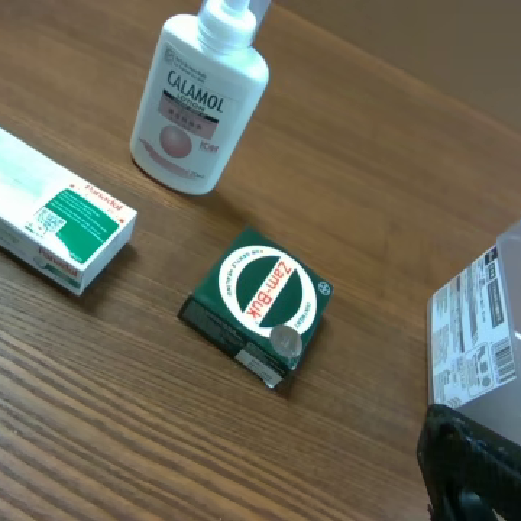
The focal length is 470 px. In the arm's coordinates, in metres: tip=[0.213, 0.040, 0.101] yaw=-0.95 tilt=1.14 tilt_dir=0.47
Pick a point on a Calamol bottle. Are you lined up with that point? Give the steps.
Calamol bottle: pixel (210, 71)
Spot straight below the gripper: (98, 518)
Error right in the image ≈ 0.017 m
Error up in the image ≈ 0.191 m
Image right, in the arm's axes = (cos(yaw), sin(yaw)) = (cos(-0.95), sin(-0.95)) = (0.582, -0.813)
Image up, in the arm's axes = (-sin(yaw), cos(yaw)) = (0.813, 0.582)
Move = error right × image right + error up × image up = 0.017 × (0.582, -0.813) + 0.191 × (0.813, 0.582) = (0.165, 0.097) m
Goal = tip + move = (0.213, 0.040) + (0.165, 0.097) = (0.378, 0.137) m
Distance to move = √(0.165² + 0.097²) = 0.191 m
Lined up (within 0.02 m)? 0.191 ≥ 0.02, so no
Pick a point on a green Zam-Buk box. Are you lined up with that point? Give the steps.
Green Zam-Buk box: pixel (255, 306)
Spot straight below the gripper: (98, 518)
Error right in the image ≈ 0.063 m
Error up in the image ≈ 0.097 m
Image right, in the arm's axes = (cos(yaw), sin(yaw)) = (cos(-0.95), sin(-0.95)) = (0.582, -0.813)
Image up, in the arm's axes = (-sin(yaw), cos(yaw)) = (0.813, 0.582)
Move = error right × image right + error up × image up = 0.063 × (0.582, -0.813) + 0.097 × (0.813, 0.582) = (0.116, 0.005) m
Goal = tip + move = (0.213, 0.040) + (0.116, 0.005) = (0.329, 0.045) m
Distance to move = √(0.116² + 0.005²) = 0.116 m
Lined up (within 0.02 m)? 0.116 ≥ 0.02, so no
